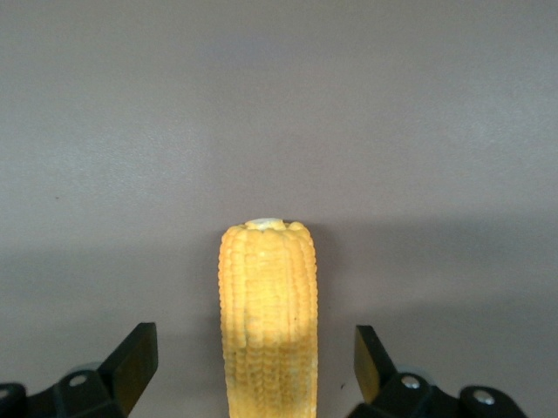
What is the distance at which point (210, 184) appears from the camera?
0.665 ft

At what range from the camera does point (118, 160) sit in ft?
0.67

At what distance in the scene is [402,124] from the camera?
0.20 metres

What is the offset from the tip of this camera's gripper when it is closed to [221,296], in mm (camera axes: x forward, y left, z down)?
(9, 20, -16)

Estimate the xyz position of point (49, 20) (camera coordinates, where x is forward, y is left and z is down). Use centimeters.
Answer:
(20.2, 14.0, -11.5)

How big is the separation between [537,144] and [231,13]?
0.19 m

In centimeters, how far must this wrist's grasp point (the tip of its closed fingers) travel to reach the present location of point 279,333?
1.1

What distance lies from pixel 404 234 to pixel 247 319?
10.4cm

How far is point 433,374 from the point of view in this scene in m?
0.20

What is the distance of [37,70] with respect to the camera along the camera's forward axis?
0.670ft

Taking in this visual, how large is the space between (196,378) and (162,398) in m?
0.03

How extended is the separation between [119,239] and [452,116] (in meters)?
0.21

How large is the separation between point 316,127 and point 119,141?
0.12 m

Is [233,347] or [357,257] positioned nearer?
[233,347]

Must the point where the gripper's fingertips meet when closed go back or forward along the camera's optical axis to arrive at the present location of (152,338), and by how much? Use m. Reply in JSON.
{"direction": "back", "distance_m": 0.019}

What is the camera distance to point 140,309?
209mm

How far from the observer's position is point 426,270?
0.20 m

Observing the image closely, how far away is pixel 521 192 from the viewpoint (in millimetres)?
194

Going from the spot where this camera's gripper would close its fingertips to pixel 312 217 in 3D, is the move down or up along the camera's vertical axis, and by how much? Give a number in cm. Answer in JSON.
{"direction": "up", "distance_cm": 5.6}

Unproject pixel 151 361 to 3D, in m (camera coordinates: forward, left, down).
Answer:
(0.143, 0.056, 0.065)

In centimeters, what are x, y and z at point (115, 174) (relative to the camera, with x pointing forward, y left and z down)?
(20.5, 10.1, -2.2)

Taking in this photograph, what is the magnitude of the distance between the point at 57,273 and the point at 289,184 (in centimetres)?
15.6

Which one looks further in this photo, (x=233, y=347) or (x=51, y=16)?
(x=51, y=16)

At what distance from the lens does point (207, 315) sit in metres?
0.21
